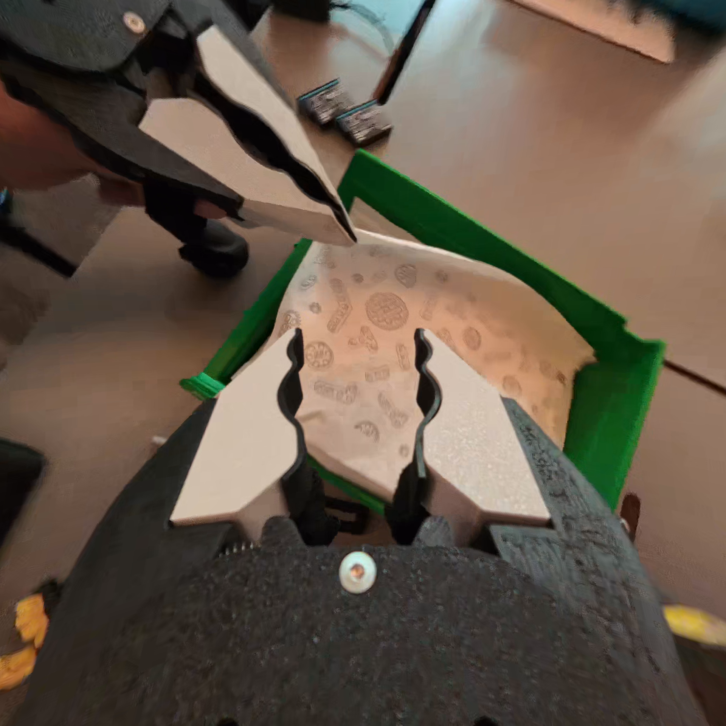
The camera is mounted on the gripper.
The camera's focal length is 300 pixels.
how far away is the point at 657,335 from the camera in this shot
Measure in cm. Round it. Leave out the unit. 35
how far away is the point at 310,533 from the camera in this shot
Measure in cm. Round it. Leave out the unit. 25
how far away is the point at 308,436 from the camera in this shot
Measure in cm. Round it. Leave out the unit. 18
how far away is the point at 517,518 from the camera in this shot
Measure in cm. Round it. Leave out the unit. 6
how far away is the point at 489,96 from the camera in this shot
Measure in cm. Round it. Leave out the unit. 39
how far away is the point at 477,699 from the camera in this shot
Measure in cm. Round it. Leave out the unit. 4
